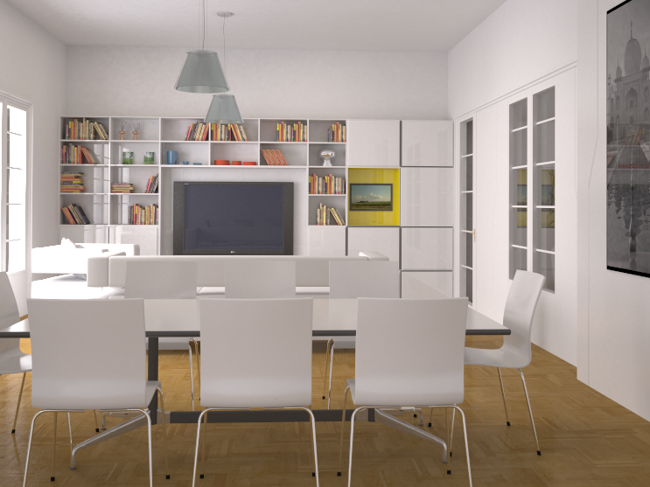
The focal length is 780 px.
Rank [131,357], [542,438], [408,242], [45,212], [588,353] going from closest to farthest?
[131,357] < [542,438] < [588,353] < [45,212] < [408,242]

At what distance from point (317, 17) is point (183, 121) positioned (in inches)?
108

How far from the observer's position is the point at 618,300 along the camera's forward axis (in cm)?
520

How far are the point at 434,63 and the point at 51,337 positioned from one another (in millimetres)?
8709

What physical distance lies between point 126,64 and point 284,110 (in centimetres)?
230

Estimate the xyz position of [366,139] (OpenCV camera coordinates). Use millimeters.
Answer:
(577, -1431, 10583)

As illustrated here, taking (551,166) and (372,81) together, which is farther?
(372,81)

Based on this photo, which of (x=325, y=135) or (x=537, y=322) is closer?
(x=537, y=322)

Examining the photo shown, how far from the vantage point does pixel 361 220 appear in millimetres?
10944

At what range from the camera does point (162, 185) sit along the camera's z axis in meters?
10.6

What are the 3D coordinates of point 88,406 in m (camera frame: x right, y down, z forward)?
(-0.98, 0.68, 3.29)

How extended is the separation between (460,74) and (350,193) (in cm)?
223

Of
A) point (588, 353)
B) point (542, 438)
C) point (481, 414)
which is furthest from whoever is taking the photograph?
point (588, 353)

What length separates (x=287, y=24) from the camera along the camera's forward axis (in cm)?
933

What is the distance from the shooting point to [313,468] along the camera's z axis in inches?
151

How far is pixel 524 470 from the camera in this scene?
3.93m

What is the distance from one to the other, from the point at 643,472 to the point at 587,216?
2.25m

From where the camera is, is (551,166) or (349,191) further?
(349,191)

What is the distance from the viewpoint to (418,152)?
10638 mm

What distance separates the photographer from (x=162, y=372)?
20.1 feet

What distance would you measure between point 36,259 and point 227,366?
17.7 ft

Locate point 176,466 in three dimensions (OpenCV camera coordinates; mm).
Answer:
(-745, 1114, 3968)

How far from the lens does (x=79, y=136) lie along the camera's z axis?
10419 millimetres
